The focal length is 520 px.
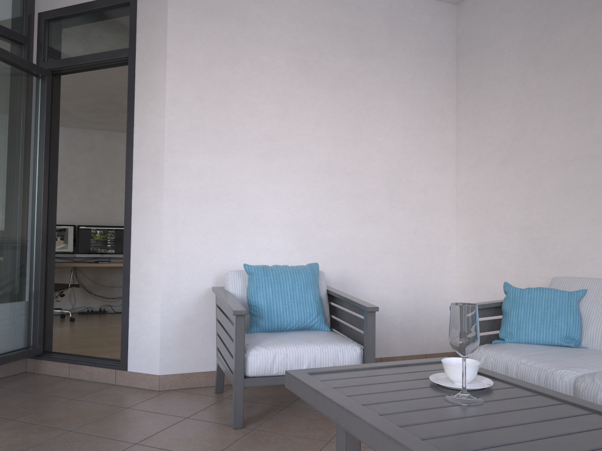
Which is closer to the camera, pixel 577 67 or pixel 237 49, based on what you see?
pixel 577 67

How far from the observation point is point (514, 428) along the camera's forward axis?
1.31 m

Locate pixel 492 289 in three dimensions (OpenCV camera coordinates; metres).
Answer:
(1.39, 0.47, 3.78)

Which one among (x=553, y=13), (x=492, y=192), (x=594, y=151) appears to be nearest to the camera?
(x=594, y=151)

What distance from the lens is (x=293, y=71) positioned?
3679 mm

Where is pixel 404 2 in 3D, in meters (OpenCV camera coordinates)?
(0.81, -1.74, 4.05)

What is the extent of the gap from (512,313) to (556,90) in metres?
1.50

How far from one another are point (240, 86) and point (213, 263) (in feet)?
3.96

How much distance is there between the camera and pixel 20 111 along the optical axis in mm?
3503

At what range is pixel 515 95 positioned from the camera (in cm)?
363

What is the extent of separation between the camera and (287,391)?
130 inches

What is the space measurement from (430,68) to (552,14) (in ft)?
3.21

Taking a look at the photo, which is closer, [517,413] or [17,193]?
[517,413]

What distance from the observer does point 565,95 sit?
3.25 meters

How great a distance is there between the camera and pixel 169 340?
3296 millimetres

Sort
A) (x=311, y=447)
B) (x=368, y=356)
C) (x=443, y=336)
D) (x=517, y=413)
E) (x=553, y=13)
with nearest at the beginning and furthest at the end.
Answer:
(x=517, y=413) < (x=311, y=447) < (x=368, y=356) < (x=553, y=13) < (x=443, y=336)

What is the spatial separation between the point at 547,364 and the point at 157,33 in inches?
117

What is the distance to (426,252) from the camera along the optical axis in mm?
4055

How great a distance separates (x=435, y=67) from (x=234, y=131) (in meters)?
1.76

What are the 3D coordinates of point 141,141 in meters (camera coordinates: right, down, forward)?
(-1.04, -0.55, 3.40)

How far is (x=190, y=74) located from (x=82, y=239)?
4882 millimetres

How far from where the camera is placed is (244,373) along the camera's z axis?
263 cm
